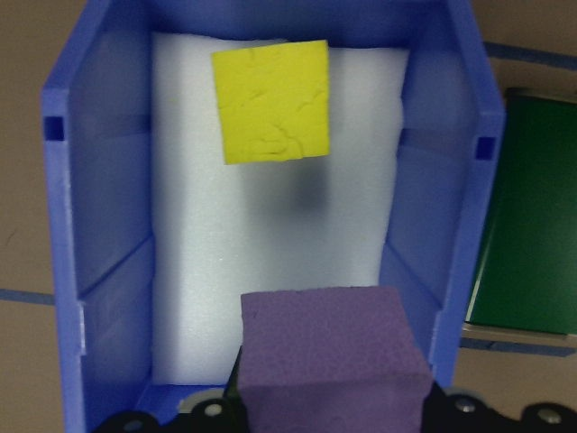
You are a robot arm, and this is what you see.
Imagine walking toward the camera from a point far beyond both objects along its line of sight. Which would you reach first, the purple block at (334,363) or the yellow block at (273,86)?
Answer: the yellow block
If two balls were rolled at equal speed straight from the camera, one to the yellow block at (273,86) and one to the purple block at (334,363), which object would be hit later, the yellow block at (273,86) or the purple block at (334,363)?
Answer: the yellow block
